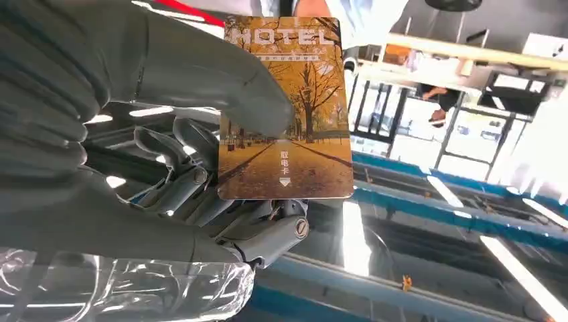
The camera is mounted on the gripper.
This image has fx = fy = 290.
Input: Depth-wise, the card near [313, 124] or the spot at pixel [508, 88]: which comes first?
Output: the card near [313, 124]
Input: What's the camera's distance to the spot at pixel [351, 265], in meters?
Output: 2.363 m
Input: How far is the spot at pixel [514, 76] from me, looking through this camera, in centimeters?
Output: 243.8 cm
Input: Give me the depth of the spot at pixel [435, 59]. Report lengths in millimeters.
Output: 2684 mm
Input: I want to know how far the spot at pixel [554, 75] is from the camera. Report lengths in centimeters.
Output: 233.1 cm
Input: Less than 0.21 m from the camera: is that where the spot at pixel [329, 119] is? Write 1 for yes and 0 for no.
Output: 1
